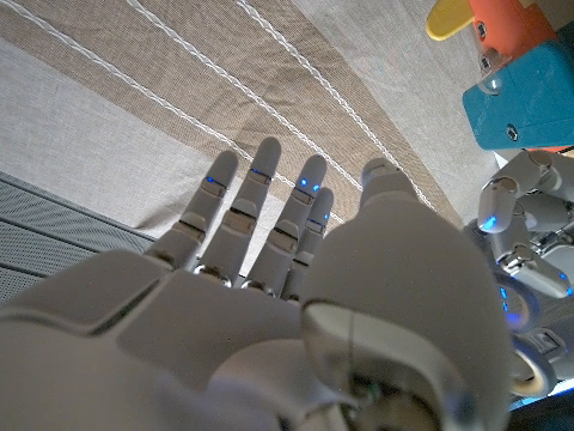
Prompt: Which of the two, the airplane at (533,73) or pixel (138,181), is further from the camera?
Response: Pixel (138,181)

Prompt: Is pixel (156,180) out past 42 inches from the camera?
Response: No

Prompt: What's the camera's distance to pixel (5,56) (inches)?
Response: 17.6 inches

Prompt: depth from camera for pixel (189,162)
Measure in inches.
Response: 24.0 inches

